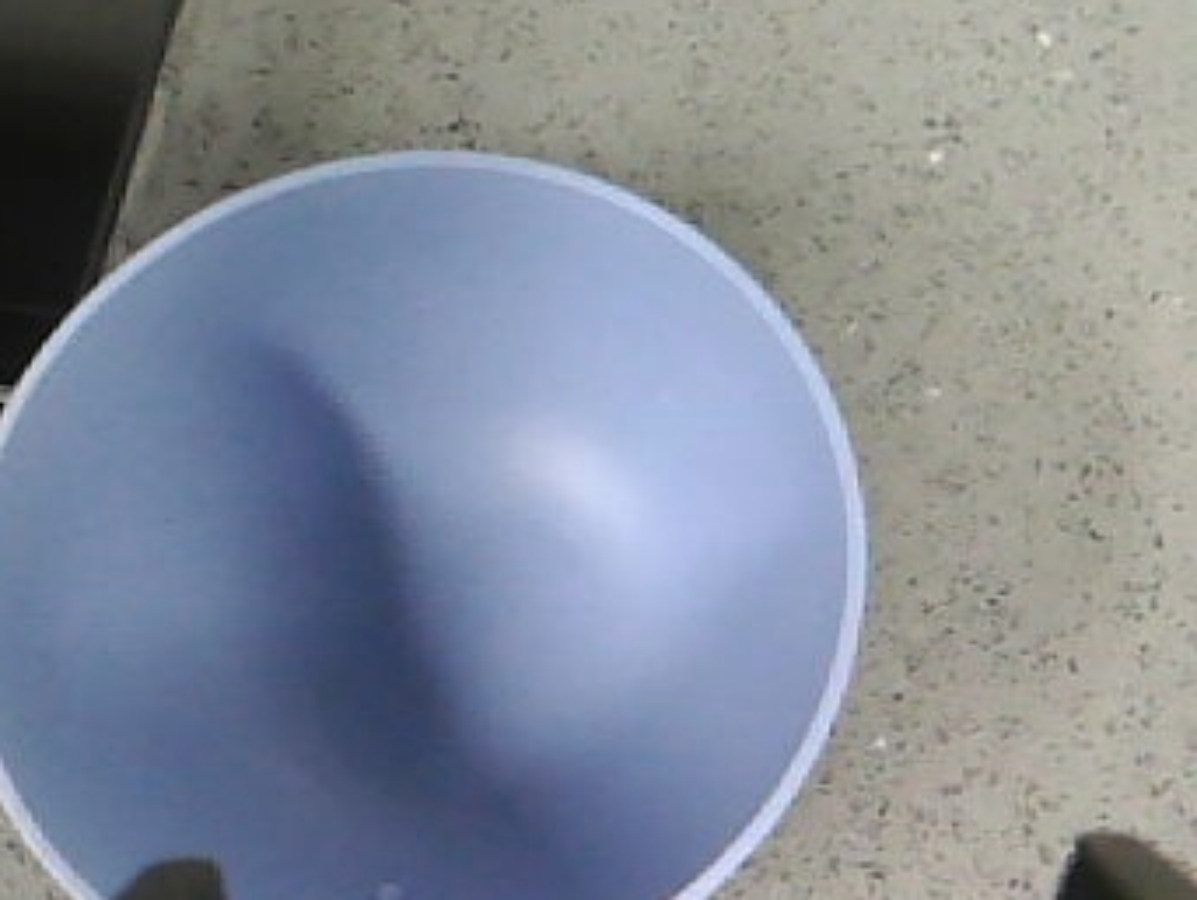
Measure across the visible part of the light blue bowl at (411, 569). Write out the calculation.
Physical size ≈ 15.2 cm
Edges: (33, 369), (792, 790)
Size in the image = √((792 − 33)² + (790 − 369)²) = 868 px
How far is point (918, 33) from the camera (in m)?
0.41
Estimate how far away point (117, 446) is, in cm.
32.6
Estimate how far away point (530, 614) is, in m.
0.34
